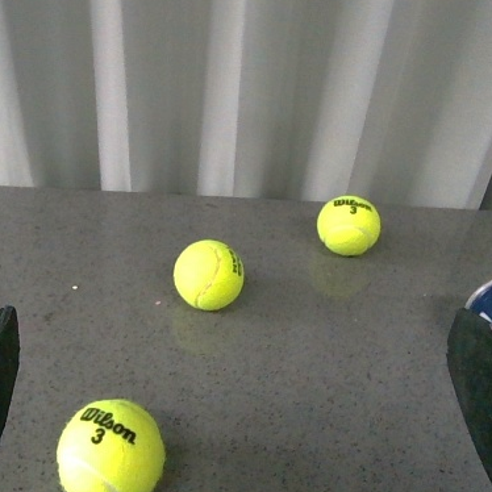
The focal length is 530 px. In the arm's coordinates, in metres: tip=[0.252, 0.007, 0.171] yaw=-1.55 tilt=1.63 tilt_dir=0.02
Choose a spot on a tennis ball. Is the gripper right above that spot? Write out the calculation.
Tennis ball: pixel (109, 454)
Spot straight below the gripper: below the image
Gap right in the image ≈ -0.045 m
Gap up in the image ≈ 0.135 m
Image right, in the arm's axes = (cos(yaw), sin(yaw)) = (cos(-1.55), sin(-1.55)) = (0.021, -1.000)
Image up, in the arm's axes = (-sin(yaw), cos(yaw)) = (1.000, 0.021)
Move = gap right × image right + gap up × image up = -0.045 × (0.021, -1.000) + 0.135 × (1.000, 0.021) = (0.134, 0.048) m
Target = tip + move = (0.252, 0.007) + (0.134, 0.048) = (0.386, 0.055) m
Length of the move = √(0.134² + 0.048²) = 0.142 m
Lined up (within 0.02 m)? 0.142 ≥ 0.02, so no
